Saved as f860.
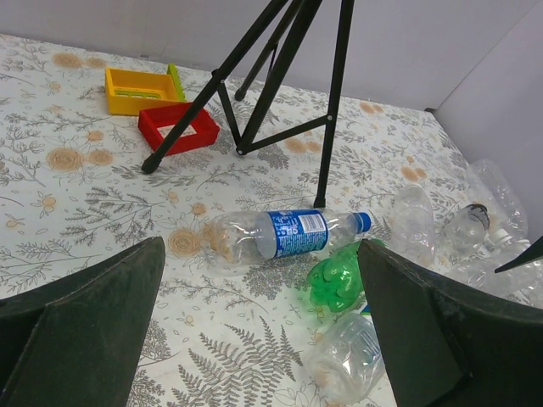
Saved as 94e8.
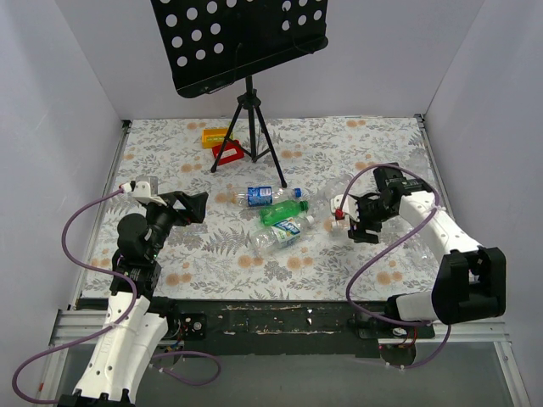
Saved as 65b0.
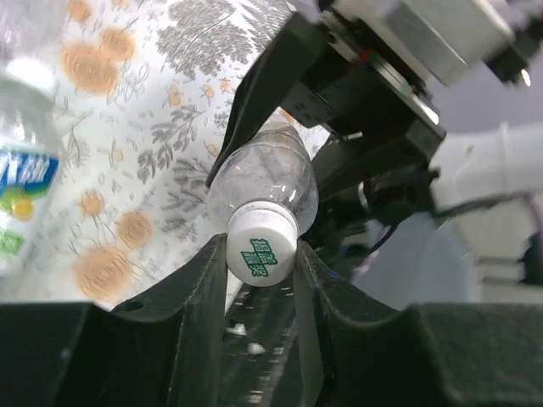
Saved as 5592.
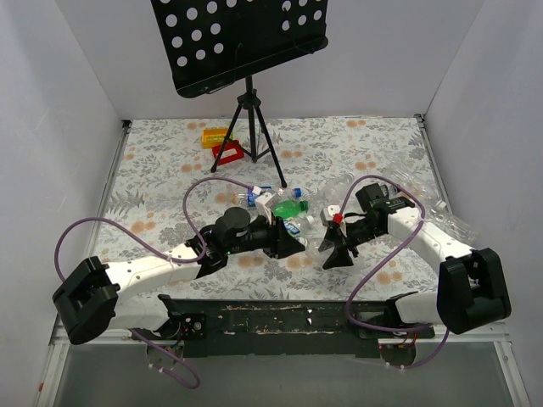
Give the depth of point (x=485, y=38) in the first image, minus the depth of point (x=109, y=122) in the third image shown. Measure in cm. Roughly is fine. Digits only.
49
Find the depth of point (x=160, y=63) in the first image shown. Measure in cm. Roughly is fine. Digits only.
59
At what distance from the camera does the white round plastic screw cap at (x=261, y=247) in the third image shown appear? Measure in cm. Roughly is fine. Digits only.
13
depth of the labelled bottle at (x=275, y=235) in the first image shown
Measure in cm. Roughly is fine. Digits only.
39
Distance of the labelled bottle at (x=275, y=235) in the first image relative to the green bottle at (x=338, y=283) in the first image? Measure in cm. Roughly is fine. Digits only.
9
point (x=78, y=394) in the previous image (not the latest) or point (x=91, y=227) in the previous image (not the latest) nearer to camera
point (x=78, y=394) in the previous image (not the latest)
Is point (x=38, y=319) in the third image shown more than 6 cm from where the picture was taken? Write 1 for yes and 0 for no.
0
